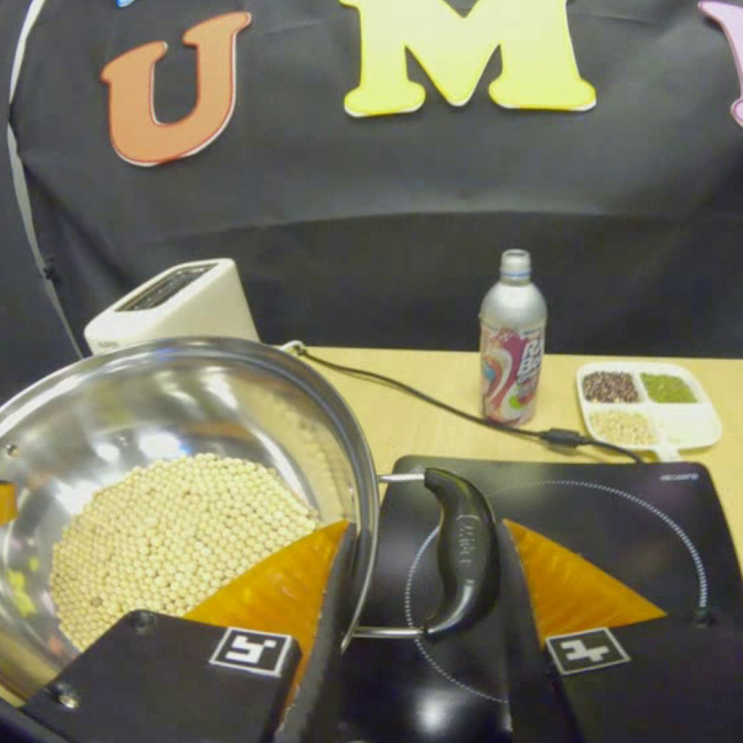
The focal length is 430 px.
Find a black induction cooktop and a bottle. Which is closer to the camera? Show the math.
Black induction cooktop: at (626, 524), depth: about 26.6 cm
Bottle: at (513, 358), depth: about 40.8 cm
Compare the depths: 26.6 < 40.8
Closer to the camera: black induction cooktop
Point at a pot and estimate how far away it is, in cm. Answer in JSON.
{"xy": [119, 417], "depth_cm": 24.6}
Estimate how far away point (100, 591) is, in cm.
14.9
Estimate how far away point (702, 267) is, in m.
0.555
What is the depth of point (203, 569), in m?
0.176
